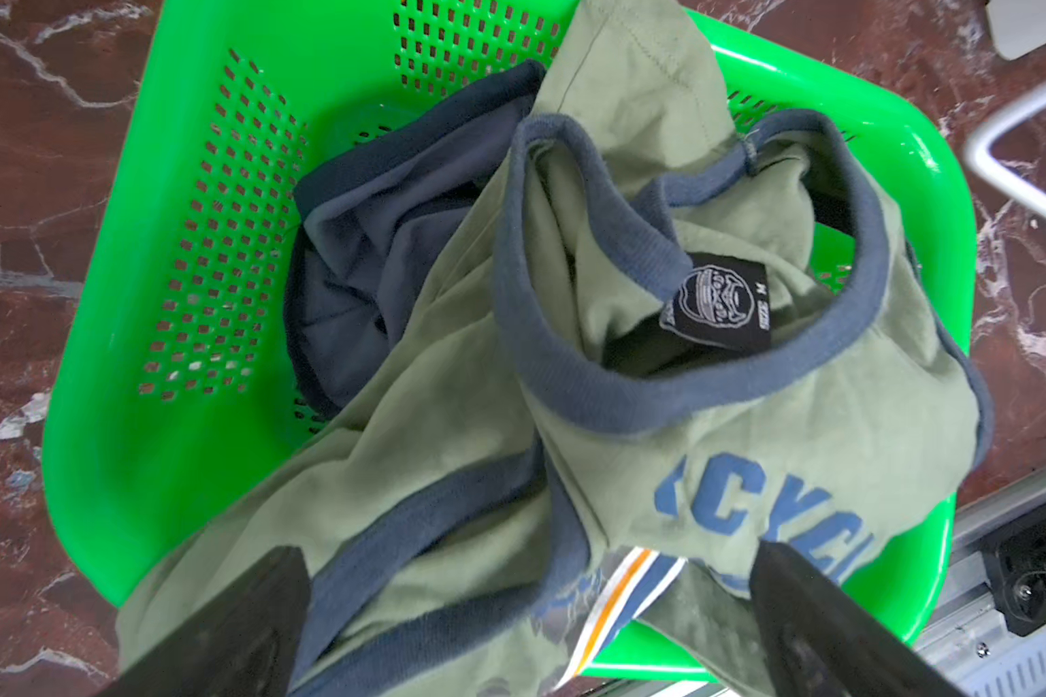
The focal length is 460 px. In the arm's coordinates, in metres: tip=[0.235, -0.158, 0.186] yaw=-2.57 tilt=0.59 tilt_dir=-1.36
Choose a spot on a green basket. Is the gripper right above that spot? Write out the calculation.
Green basket: pixel (337, 13)
Where the gripper would land: (488, 488)
Offset right in the picture ≈ -0.060 m
Offset up in the picture ≈ 0.186 m
Picture right, in the arm's axes = (cos(yaw), sin(yaw)) = (cos(-2.57), sin(-2.57)) = (-0.841, -0.541)
Picture up, in the arm's axes = (-sin(yaw), cos(yaw)) = (0.541, -0.841)
Move = offset right × picture right + offset up × picture up = -0.060 × (-0.841, -0.541) + 0.186 × (0.541, -0.841) = (0.151, -0.124) m
Target = tip + move = (0.235, -0.158) + (0.151, -0.124) = (0.386, -0.282) m
Length of the move = √(0.151² + (-0.124)²) = 0.195 m
Lined up (within 0.02 m)? 0.195 ≥ 0.02, so no
